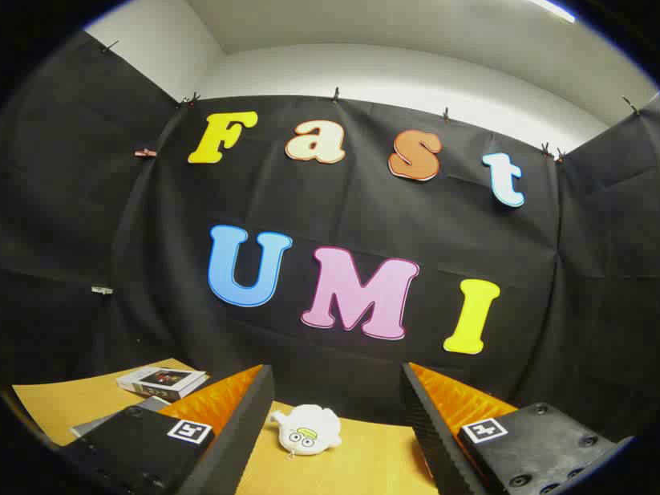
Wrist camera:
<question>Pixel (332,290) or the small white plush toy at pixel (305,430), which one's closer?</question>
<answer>The small white plush toy at pixel (305,430).</answer>
